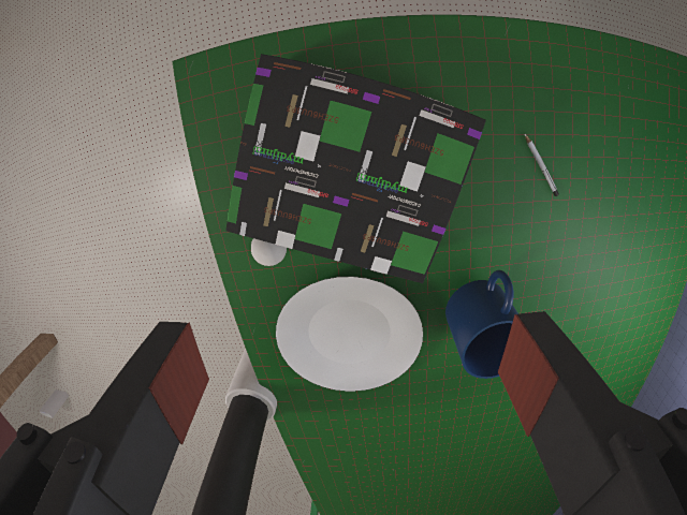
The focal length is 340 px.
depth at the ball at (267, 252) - 38 cm
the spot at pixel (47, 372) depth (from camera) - 170 cm
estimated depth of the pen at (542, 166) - 35 cm
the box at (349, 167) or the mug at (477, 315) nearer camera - The box
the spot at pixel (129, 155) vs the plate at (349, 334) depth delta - 59 cm
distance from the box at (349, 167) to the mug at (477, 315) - 22 cm
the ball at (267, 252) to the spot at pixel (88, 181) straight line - 125 cm
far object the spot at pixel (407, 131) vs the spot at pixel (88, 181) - The spot at pixel (88, 181)
